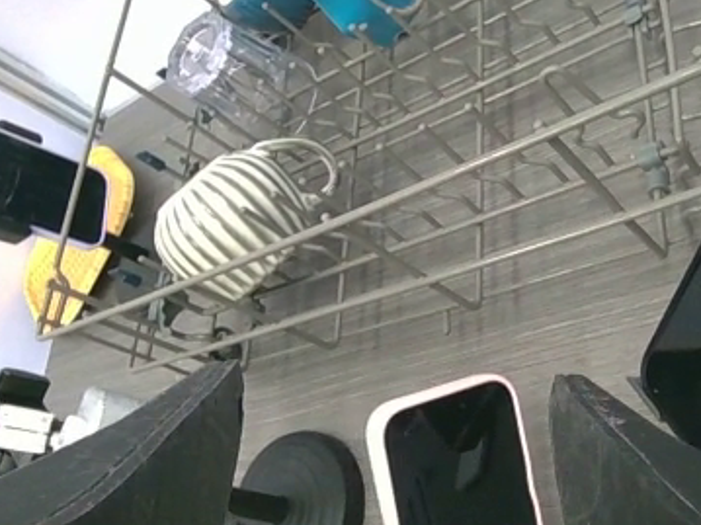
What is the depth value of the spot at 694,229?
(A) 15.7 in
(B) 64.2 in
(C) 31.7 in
(A) 15.7 in
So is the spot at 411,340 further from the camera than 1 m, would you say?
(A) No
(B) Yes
(A) No
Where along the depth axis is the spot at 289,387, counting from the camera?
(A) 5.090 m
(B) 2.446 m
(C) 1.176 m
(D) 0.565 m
(D) 0.565 m
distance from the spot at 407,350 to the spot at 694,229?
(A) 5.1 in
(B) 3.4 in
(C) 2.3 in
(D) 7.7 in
(D) 7.7 in
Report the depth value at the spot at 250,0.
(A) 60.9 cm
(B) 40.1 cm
(A) 60.9 cm
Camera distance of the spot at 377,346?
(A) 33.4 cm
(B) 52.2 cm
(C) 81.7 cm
(B) 52.2 cm
